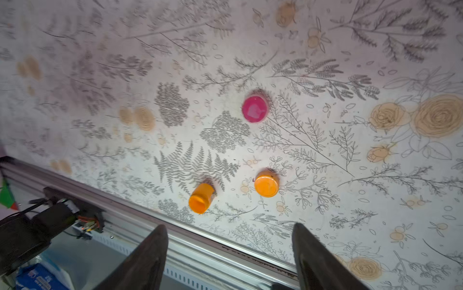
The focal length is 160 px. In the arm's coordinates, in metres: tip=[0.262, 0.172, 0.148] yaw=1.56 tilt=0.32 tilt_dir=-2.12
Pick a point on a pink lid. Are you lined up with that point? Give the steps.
Pink lid: at (254, 108)
Where the gripper would land: (257, 150)
Offset right in the image ≈ -0.005 m
Offset up in the image ≈ 0.055 m
Image right, in the arm's axes = (cos(yaw), sin(yaw)) = (cos(1.56), sin(1.56)) = (0.011, 1.000)
Image up, in the arm's axes = (-sin(yaw), cos(yaw)) = (-1.000, 0.011)
Move = offset right × image right + offset up × image up = -0.005 × (0.011, 1.000) + 0.055 × (-1.000, 0.011) = (-0.055, -0.004) m
New position = tip + move = (0.262, 0.172) + (-0.055, -0.004) = (0.207, 0.168) m
Distance to move = √((-0.055)² + (-0.004)²) = 0.055 m
Lined up (within 0.02 m)? 0.055 ≥ 0.02, so no
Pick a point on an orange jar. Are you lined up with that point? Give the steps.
Orange jar: at (200, 200)
Where the gripper would land: (257, 150)
Offset right in the image ≈ -0.077 m
Offset up in the image ≈ -0.074 m
Image right, in the arm's axes = (cos(yaw), sin(yaw)) = (cos(1.56), sin(1.56)) = (0.011, 1.000)
Image up, in the arm's axes = (-sin(yaw), cos(yaw)) = (-1.000, 0.011)
Move = offset right × image right + offset up × image up = -0.077 × (0.011, 1.000) + (-0.074) × (-1.000, 0.011) = (0.073, -0.078) m
New position = tip + move = (0.262, 0.172) + (0.073, -0.078) = (0.335, 0.094) m
Distance to move = √(0.073² + (-0.078)²) = 0.107 m
Lined up (within 0.02 m)? 0.107 ≥ 0.02, so no
